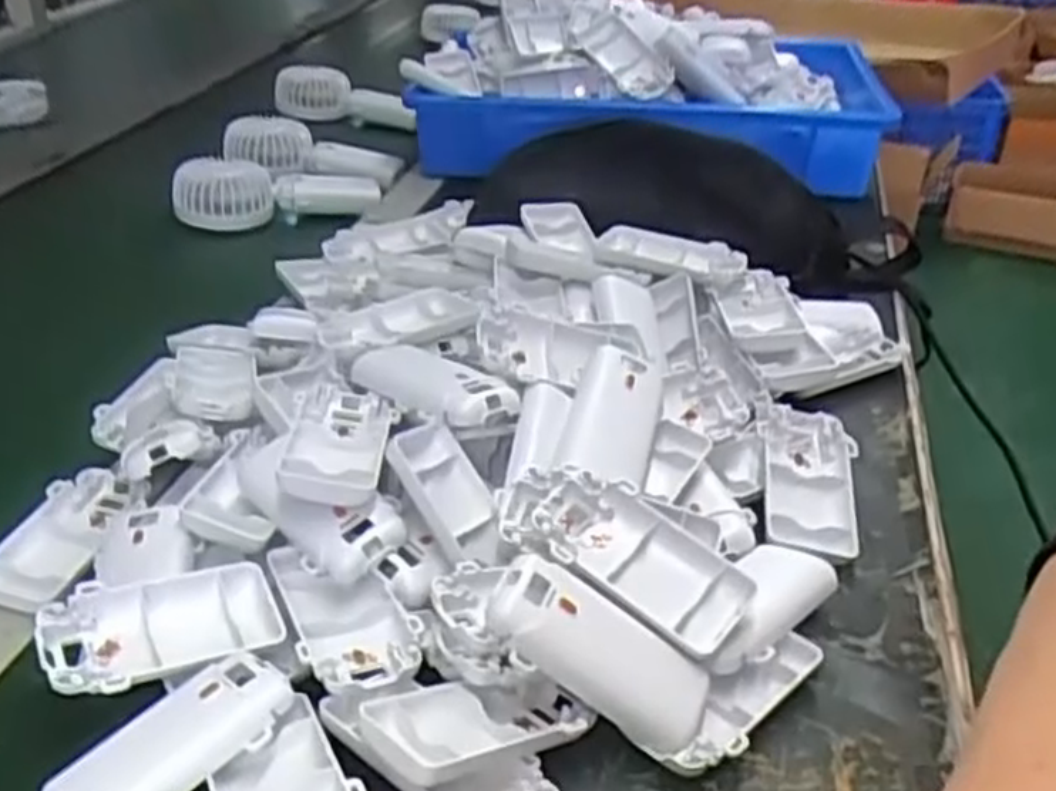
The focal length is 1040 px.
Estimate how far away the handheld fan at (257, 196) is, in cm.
95.1
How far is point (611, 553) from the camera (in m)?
0.43
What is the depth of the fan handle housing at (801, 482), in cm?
53.2
